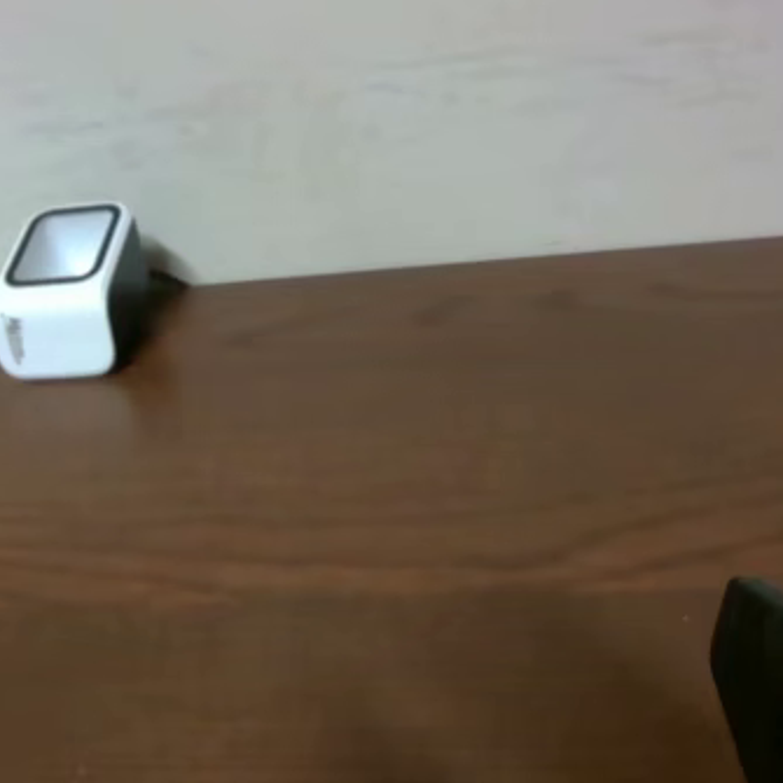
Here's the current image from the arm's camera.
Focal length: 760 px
Need the left-right offset of the white scanner wrt the fingertips. Use metres. A rough figure will do. Answer in a sentence.
The side offset from the fingertips to the white scanner works out to 0.17 meters left.
Tool tip moves 0.2 meters along its heading. Still short of the white scanner afterwards? Return a boolean.
True
